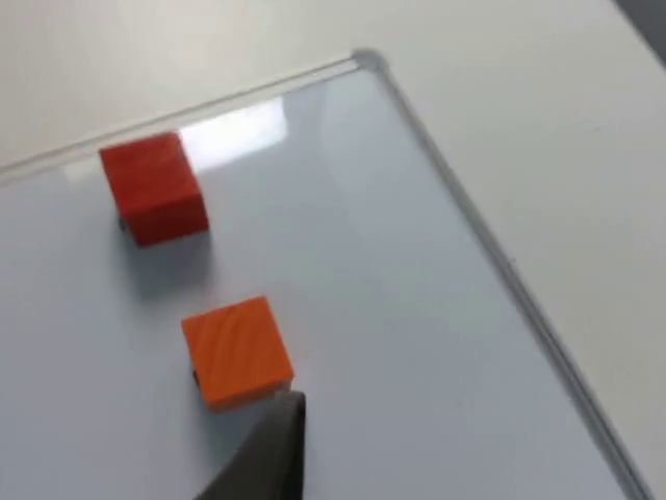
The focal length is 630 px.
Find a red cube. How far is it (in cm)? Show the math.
Location: (155, 188)
Edges: (139, 140), (172, 239)
Span in the image = sqrt((172 - 139)^2 + (239 - 140)^2) = 104 px
Actual span: about 6.5 cm
Distance = focal length * actual span / span in the image = 630 * 6.5 / 104 = 39.4 cm
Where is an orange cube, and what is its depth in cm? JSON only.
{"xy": [237, 348], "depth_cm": 34.5}
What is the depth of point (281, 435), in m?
0.094
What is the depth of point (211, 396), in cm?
33.4
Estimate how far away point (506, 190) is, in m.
0.478
